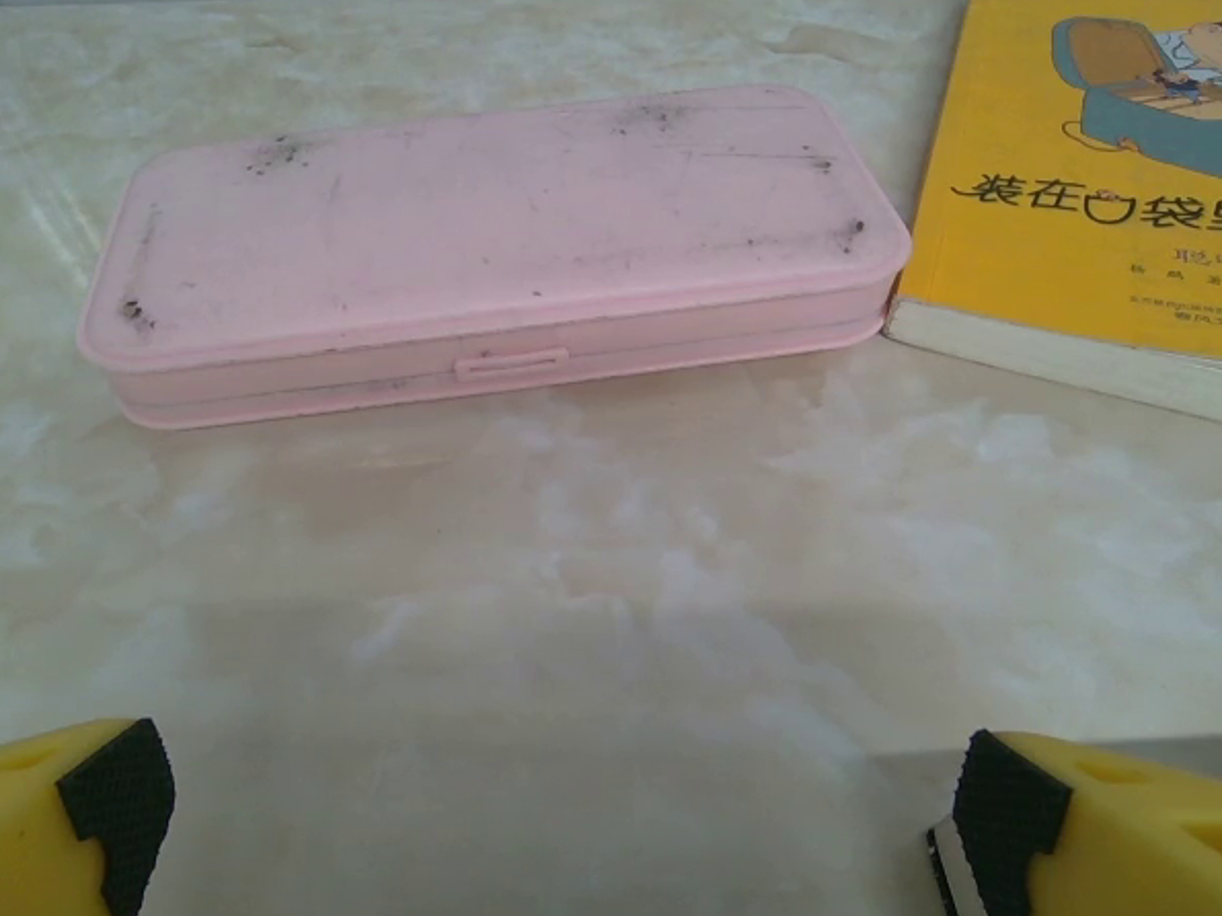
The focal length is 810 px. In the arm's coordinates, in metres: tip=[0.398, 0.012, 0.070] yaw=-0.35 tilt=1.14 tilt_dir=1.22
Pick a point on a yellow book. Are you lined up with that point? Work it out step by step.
Yellow book: at (1093, 179)
Going straight down, the gripper lands at: (563, 883)
Error right in the image ≈ 0.152 m
Error up in the image ≈ 0.179 m
Image right, in the arm's axes = (cos(yaw), sin(yaw)) = (cos(-0.35), sin(-0.35)) = (0.939, -0.343)
Image up, in the arm's axes = (-sin(yaw), cos(yaw)) = (0.343, 0.939)
Move = error right × image right + error up × image up = 0.152 × (0.939, -0.343) + 0.179 × (0.343, 0.939) = (0.204, 0.116) m
Goal = tip + move = (0.398, 0.012) + (0.204, 0.116) = (0.602, 0.128) m
Distance to move = √(0.204² + 0.116²) = 0.235 m
Lined up (within 0.02 m)? 0.235 ≥ 0.02, so no
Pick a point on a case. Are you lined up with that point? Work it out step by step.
Case: at (487, 253)
Going straight down, the gripper lands at: (563, 883)
Error right in the image ≈ -0.019 m
Error up in the image ≈ 0.135 m
Image right, in the arm's axes = (cos(yaw), sin(yaw)) = (cos(-0.35), sin(-0.35)) = (0.939, -0.343)
Image up, in the arm's axes = (-sin(yaw), cos(yaw)) = (0.343, 0.939)
Move = error right × image right + error up × image up = -0.019 × (0.939, -0.343) + 0.135 × (0.343, 0.939) = (0.028, 0.133) m
Goal = tip + move = (0.398, 0.012) + (0.028, 0.133) = (0.426, 0.145) m
Distance to move = √(0.028² + 0.133²) = 0.136 m
Lined up (within 0.02 m)? 0.136 ≥ 0.02, so no
